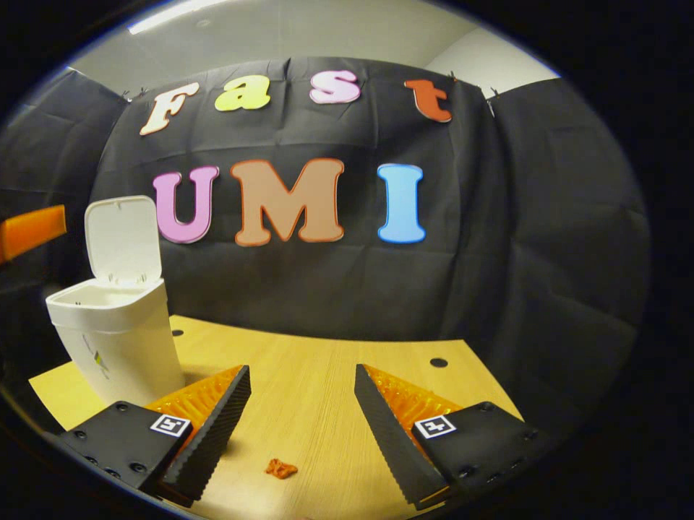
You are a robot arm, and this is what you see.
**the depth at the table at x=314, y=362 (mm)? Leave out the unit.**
516

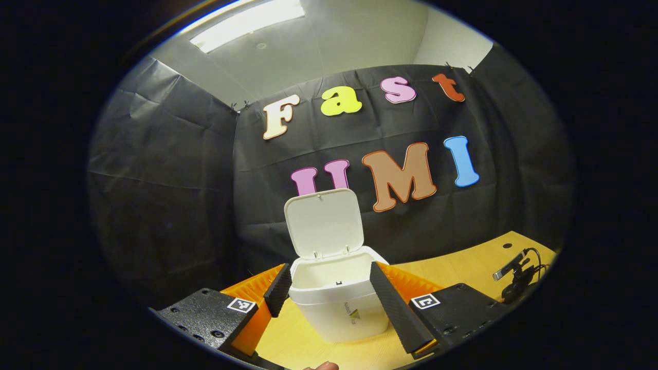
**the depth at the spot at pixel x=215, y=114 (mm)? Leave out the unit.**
729

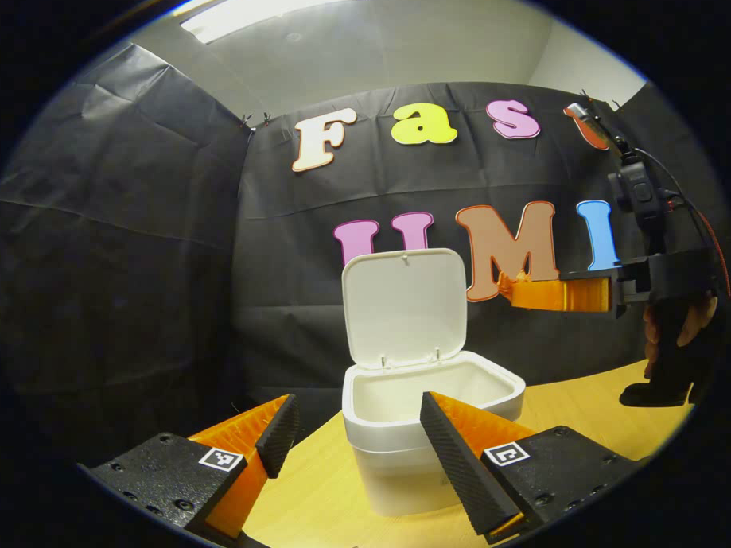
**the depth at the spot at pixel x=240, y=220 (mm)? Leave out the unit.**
856

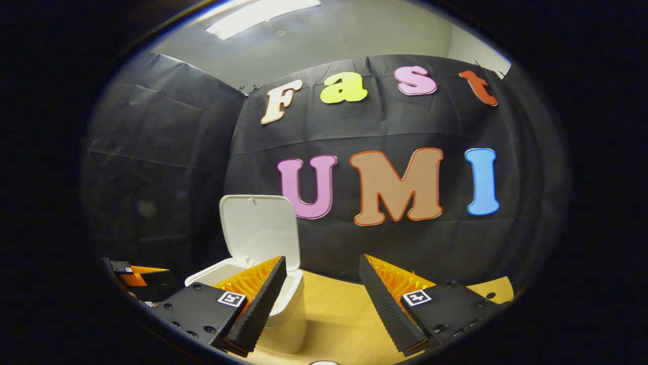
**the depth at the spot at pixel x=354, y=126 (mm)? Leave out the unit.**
605

